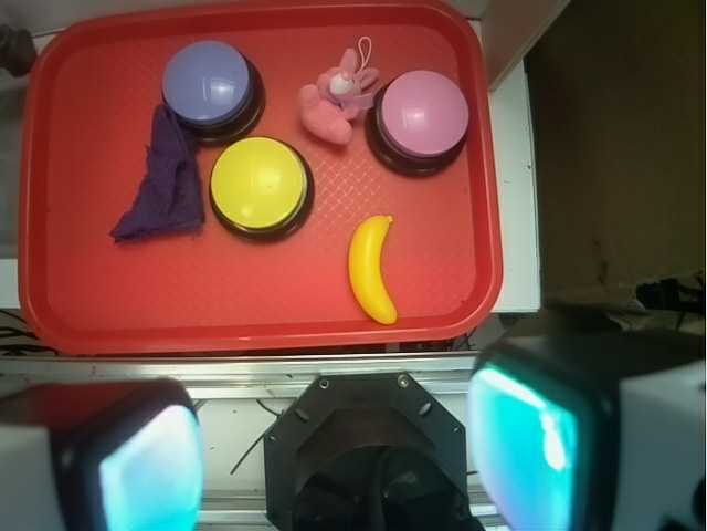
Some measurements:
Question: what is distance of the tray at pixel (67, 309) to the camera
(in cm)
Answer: 30.0 centimeters

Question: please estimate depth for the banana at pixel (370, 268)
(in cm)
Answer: 28.8 centimeters

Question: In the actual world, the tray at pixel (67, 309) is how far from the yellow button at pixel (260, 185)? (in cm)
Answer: 20.0 centimeters

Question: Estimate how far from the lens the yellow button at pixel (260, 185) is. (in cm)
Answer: 27.6 centimeters

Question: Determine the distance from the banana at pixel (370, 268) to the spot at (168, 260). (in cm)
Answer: 17.0 centimeters

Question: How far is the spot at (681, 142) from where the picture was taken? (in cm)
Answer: 23.0 centimeters

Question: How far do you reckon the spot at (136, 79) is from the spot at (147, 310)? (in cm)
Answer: 21.0 centimeters

